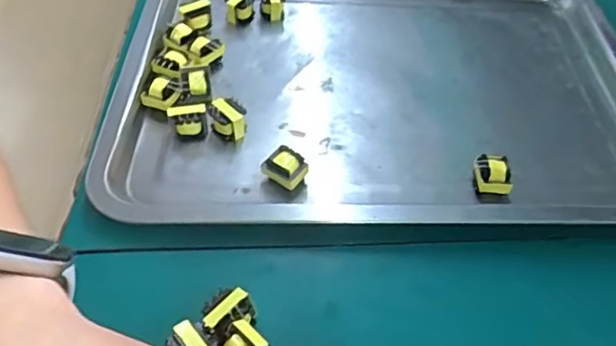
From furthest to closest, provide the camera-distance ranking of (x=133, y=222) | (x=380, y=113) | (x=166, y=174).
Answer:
(x=380, y=113)
(x=166, y=174)
(x=133, y=222)

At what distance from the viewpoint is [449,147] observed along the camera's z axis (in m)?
0.369

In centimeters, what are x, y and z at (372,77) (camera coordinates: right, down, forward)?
(4.9, -7.3, 41.2)

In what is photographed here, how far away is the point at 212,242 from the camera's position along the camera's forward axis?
318 millimetres

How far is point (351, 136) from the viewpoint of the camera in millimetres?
374

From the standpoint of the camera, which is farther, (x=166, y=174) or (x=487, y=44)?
(x=487, y=44)

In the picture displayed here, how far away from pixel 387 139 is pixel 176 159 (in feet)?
0.464

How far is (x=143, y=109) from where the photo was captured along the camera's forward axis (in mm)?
381

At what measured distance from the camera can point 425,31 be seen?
0.447 metres

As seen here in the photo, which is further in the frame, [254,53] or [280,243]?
[254,53]

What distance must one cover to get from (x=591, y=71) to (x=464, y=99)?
0.341 feet

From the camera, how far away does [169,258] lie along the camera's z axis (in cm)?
31.5

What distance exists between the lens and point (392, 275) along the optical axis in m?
0.311

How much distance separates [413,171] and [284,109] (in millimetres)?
104

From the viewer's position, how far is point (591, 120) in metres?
0.382

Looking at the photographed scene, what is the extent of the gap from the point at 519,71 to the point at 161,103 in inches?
10.59

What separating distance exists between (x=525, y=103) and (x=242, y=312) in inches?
10.08

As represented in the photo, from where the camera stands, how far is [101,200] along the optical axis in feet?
1.059

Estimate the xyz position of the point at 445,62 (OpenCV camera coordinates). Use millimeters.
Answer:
(108, -87, 420)

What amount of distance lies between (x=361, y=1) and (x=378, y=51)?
6.9 cm

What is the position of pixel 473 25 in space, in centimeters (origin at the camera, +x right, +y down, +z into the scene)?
(14.0, -12.4, 45.0)

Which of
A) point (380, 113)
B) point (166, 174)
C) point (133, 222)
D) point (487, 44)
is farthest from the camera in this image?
point (487, 44)

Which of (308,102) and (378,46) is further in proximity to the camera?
(378,46)
